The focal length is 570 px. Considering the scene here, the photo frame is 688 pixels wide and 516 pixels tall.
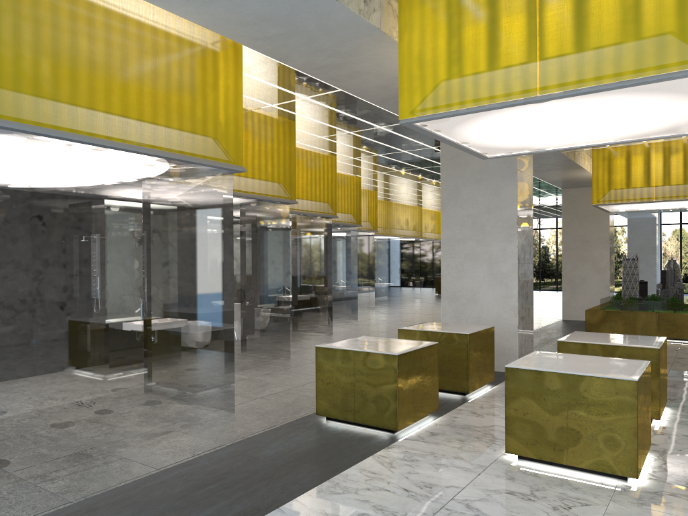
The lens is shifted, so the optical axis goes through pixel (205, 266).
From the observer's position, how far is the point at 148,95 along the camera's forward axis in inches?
301

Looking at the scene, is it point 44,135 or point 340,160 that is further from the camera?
point 340,160

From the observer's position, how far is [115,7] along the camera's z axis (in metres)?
7.23

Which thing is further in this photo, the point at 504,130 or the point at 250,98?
the point at 250,98

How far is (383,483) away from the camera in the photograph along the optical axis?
623 centimetres

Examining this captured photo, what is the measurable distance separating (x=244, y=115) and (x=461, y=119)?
20.6 feet

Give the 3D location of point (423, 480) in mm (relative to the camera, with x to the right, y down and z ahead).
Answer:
(2405, 2351, 6321)

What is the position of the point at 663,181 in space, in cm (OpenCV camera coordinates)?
(1344, -249, 1678)

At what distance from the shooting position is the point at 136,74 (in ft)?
24.6

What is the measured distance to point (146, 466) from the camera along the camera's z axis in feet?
22.2

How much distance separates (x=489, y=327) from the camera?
35.8ft

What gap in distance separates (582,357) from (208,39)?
6.73m

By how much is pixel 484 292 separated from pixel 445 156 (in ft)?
10.6

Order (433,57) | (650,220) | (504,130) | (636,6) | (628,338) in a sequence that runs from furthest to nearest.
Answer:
(650,220) → (628,338) → (504,130) → (433,57) → (636,6)

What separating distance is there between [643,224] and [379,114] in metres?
37.0

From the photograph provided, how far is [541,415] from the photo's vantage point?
6653 mm

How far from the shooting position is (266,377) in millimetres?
11952

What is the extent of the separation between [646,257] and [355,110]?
3783cm

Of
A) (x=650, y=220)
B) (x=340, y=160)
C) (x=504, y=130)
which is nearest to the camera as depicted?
(x=504, y=130)

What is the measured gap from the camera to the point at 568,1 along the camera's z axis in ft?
19.4

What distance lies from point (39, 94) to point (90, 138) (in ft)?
2.55

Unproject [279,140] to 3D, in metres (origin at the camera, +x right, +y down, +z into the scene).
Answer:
(1.79, -3.01, 13.70)
